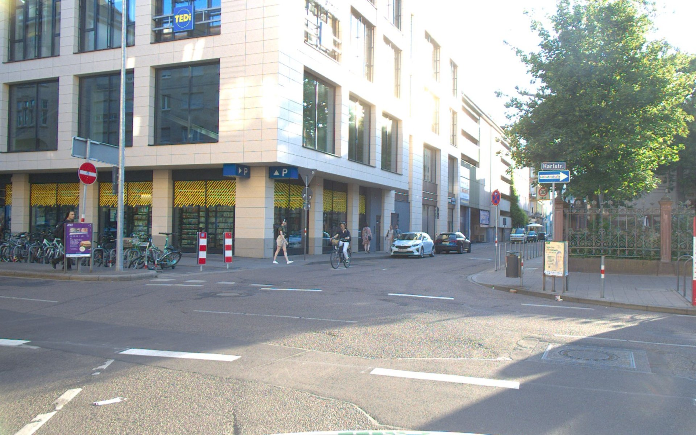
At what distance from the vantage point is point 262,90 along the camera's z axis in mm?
23920

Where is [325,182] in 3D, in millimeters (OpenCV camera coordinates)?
(-1513, -1594, 31071)

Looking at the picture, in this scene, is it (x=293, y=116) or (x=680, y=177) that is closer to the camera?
(x=293, y=116)

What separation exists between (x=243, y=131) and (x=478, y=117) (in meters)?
49.0

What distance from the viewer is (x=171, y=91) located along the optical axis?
53735 mm

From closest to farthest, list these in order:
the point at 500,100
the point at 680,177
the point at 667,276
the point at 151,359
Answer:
the point at 151,359 → the point at 667,276 → the point at 500,100 → the point at 680,177

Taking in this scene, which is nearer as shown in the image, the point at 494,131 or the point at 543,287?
the point at 543,287

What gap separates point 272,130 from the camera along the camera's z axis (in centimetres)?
2366

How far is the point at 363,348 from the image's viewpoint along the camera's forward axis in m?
7.59

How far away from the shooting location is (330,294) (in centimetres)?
1389

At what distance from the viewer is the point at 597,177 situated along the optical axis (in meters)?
21.6

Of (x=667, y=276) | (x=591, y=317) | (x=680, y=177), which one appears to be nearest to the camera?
(x=591, y=317)

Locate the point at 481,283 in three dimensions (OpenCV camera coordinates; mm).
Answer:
(4204, 2173, 19166)

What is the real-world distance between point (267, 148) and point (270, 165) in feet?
2.29

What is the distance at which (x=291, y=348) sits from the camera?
754cm

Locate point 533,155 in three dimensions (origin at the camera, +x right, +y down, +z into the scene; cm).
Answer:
(668, -207, 2172)

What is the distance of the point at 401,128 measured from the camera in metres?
38.3

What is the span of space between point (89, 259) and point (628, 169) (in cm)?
1814

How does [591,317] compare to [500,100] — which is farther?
[500,100]

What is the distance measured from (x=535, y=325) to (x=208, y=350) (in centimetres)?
549

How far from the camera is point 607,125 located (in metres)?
20.1

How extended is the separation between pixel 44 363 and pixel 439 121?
157ft

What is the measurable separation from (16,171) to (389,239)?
20935 millimetres
